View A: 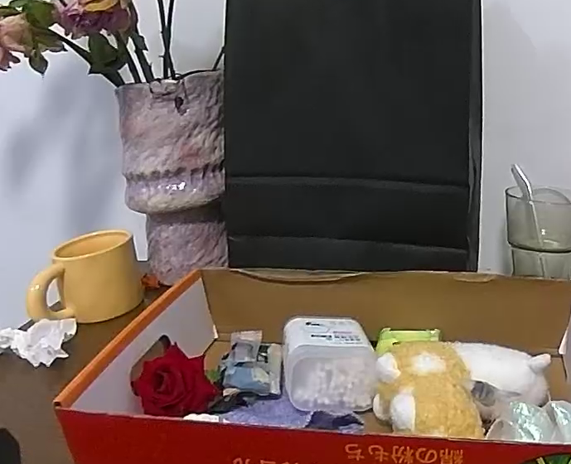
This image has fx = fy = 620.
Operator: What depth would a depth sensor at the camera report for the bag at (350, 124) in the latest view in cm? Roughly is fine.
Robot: It's about 58 centimetres away.
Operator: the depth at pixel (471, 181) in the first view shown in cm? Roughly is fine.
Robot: Its depth is about 55 centimetres.
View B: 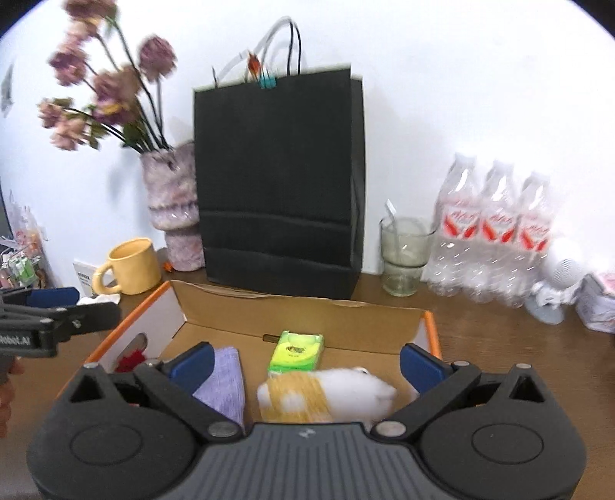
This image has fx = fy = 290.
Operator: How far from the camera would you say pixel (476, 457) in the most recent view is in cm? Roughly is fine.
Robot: Around 4 centimetres.
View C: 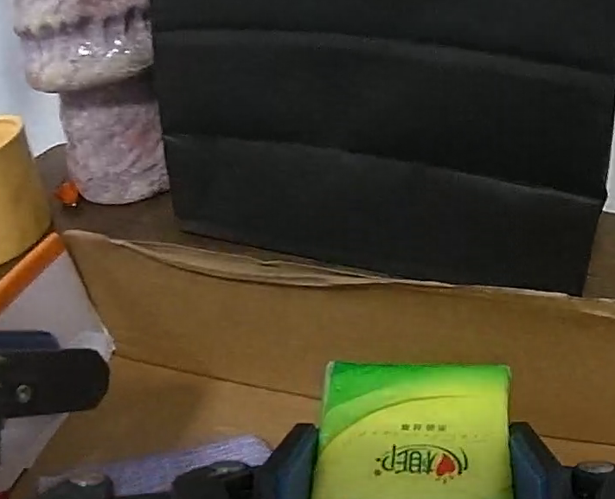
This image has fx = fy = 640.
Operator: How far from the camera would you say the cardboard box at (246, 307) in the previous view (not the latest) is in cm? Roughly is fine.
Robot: 34 centimetres.
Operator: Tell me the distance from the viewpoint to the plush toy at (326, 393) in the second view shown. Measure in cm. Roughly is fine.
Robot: Around 22 centimetres.
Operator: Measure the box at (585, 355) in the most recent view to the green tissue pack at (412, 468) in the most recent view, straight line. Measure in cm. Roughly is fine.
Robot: Just about 12 centimetres.
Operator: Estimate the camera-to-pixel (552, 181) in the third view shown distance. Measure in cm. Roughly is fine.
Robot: It's 28 centimetres away.
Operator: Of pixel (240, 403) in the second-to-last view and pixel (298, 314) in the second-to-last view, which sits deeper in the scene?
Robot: That would be pixel (298, 314) in the second-to-last view.
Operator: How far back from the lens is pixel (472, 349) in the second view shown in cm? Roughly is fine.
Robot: Somewhere near 32 centimetres.
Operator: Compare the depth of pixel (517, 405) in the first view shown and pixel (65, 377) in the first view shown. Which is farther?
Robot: Pixel (65, 377) in the first view shown is more distant.
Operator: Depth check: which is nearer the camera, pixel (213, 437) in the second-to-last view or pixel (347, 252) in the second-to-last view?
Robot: Pixel (213, 437) in the second-to-last view is closer.
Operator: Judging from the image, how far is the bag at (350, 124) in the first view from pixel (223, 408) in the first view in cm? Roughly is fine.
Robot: 30 centimetres
